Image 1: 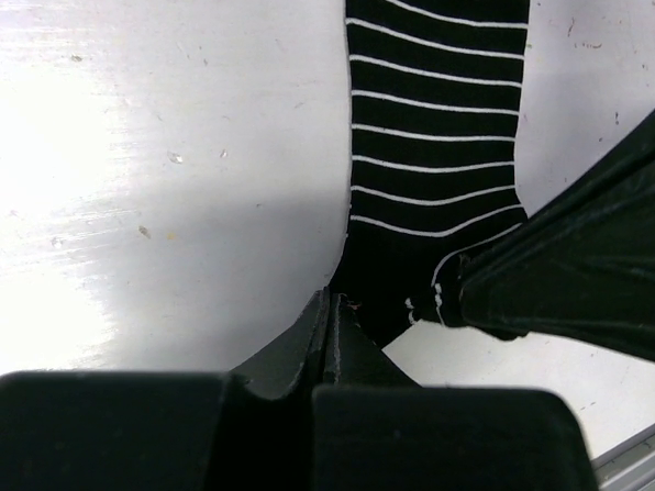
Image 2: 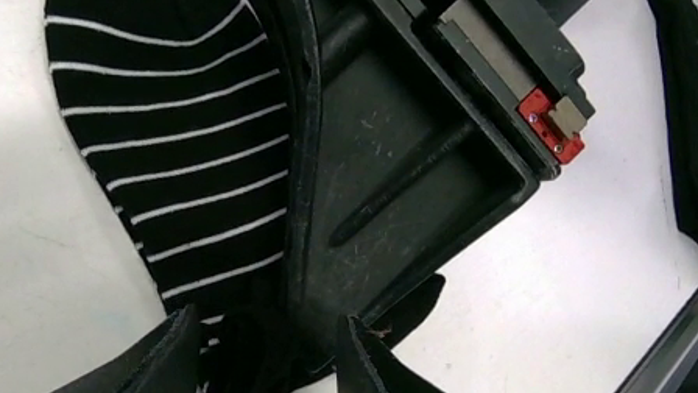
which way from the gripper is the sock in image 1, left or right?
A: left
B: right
B: right
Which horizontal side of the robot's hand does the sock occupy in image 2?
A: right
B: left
B: left
